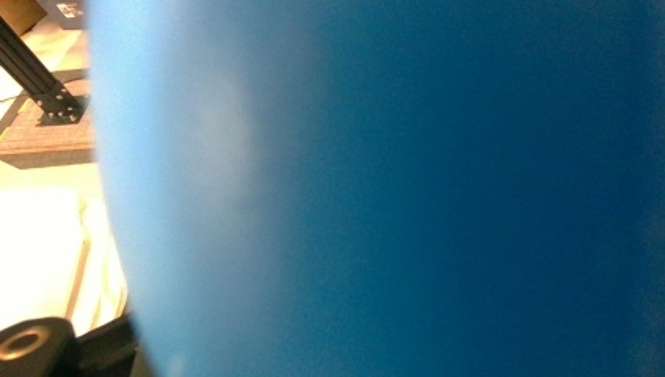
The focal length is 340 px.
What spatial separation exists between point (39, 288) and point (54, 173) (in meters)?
1.494

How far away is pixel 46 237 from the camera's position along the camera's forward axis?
0.358 metres

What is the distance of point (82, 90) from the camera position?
1.870 m

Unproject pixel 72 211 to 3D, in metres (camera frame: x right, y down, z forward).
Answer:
(-0.303, 0.027, 0.395)

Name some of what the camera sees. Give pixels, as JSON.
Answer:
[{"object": "blue bottle wall", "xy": [392, 189]}]

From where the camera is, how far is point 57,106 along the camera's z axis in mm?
1725

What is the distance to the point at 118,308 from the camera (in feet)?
1.118

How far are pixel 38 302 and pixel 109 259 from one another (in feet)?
0.222

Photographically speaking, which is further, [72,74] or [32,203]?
[72,74]

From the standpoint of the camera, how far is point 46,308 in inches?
12.03

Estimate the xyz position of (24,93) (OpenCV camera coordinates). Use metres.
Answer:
(-1.673, -0.512, 1.840)

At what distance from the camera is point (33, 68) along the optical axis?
1616mm

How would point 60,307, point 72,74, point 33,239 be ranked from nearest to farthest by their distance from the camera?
1. point 60,307
2. point 33,239
3. point 72,74

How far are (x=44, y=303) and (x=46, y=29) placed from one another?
3.006m

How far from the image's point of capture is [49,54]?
7.028 feet

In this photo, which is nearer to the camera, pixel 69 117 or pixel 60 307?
pixel 60 307

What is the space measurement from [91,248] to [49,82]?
1.848 meters

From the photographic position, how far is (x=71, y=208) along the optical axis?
39.7 cm
